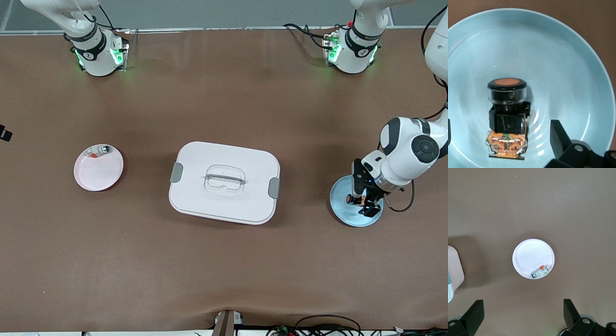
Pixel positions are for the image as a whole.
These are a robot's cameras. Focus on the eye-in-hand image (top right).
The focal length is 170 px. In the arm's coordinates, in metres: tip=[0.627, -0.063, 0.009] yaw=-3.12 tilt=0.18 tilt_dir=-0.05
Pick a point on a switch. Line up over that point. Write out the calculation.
Switch: at (506, 119)
Going straight down, the gripper lands at: (500, 129)
Offset right in the picture ≈ 0.010 m
Offset up in the picture ≈ 0.017 m
Picture right, in the arm's axes = (cos(yaw), sin(yaw)) = (cos(-3.12), sin(-3.12)) = (-1.000, -0.022)
Picture up, in the arm's axes = (-sin(yaw), cos(yaw)) = (0.022, -1.000)
Move = offset right × picture right + offset up × picture up = 0.010 × (-1.000, -0.022) + 0.017 × (0.022, -1.000) = (-0.010, -0.017) m
Target = tip + move = (0.627, -0.063) + (-0.010, -0.017) = (0.617, -0.080) m
Distance to move = √((-0.010)² + (-0.017)²) = 0.01972 m
Lined up before moving (within 0.02 m)? 0.01972 < 0.02, so yes
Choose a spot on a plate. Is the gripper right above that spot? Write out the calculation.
Plate: at (457, 54)
Going straight down, the gripper lands at: (500, 129)
Offset right in the picture ≈ -0.043 m
Offset up in the picture ≈ 0.073 m
Picture right, in the arm's axes = (cos(yaw), sin(yaw)) = (cos(-3.12), sin(-3.12)) = (-1.000, -0.022)
Picture up, in the arm's axes = (-sin(yaw), cos(yaw)) = (0.022, -1.000)
Move = offset right × picture right + offset up × picture up = -0.043 × (-1.000, -0.022) + 0.073 × (0.022, -1.000) = (0.045, -0.072) m
Target = tip + move = (0.627, -0.063) + (0.045, -0.072) = (0.672, -0.135) m
Distance to move = √(0.045² + (-0.072)²) = 0.085 m
Lined up (within 0.02 m)? 0.085 ≥ 0.02, so no
